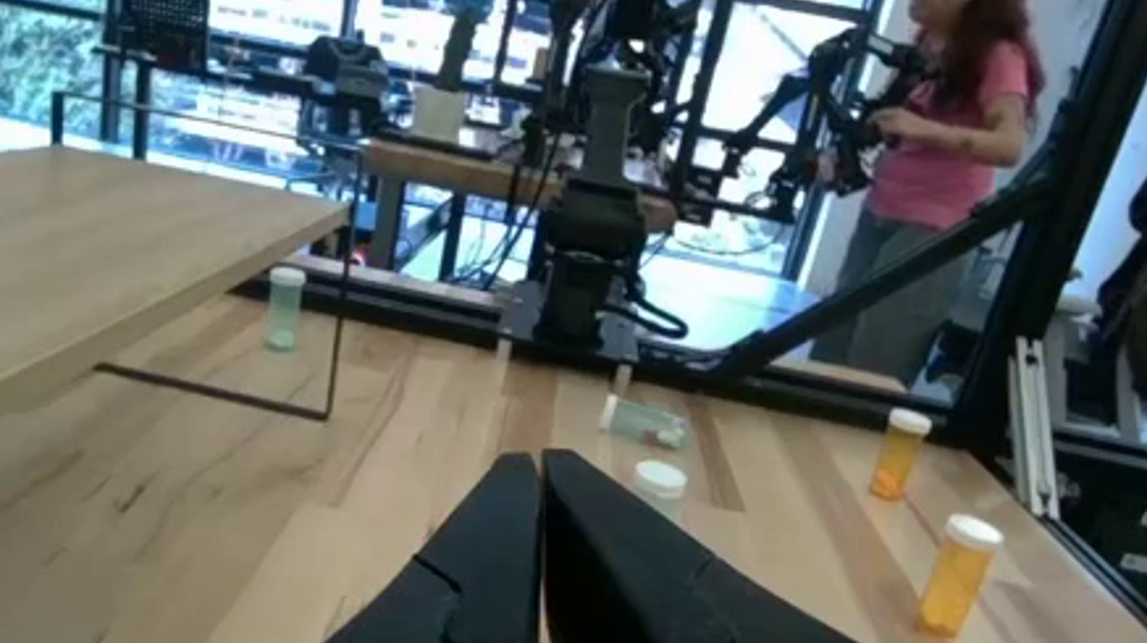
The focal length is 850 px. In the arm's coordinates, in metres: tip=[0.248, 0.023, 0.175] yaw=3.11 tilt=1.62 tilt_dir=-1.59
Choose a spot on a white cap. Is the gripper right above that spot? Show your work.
White cap: pixel (969, 531)
Spot straight below the gripper: below the picture
Gap right in the picture ≈ 0.287 m
Gap up in the picture ≈ 0.297 m
Picture right, in the arm's axes = (cos(yaw), sin(yaw)) = (cos(3.11), sin(3.11)) = (-1.000, 0.032)
Picture up, in the arm's axes = (-sin(yaw), cos(yaw)) = (-0.032, -1.000)
Move = gap right * picture right + gap up * picture up = 0.287 * (-1.000, 0.032) + 0.297 * (-0.032, -1.000) = (-0.297, -0.288) m
Target = tip + move = (0.248, 0.023) + (-0.297, -0.288) = (-0.049, -0.265) m
Length of the move = sqrt((-0.297)^2 + (-0.288)^2) = 0.414 m
Lined up (within 0.02 m)? 0.414 >= 0.02, so no
